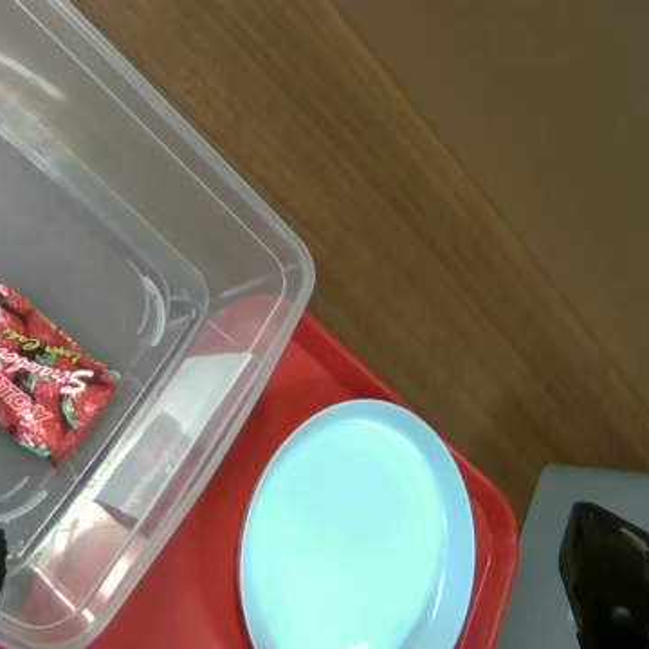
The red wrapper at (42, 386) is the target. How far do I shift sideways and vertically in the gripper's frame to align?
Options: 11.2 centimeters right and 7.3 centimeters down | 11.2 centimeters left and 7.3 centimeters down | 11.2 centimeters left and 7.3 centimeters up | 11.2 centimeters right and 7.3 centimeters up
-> 11.2 centimeters left and 7.3 centimeters down
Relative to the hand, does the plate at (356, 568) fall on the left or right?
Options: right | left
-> right
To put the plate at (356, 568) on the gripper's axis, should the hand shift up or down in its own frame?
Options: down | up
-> down
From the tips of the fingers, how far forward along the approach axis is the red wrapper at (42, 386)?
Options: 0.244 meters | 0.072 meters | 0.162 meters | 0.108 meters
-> 0.162 meters
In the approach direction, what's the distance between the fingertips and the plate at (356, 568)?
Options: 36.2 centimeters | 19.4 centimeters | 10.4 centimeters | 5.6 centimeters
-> 19.4 centimeters
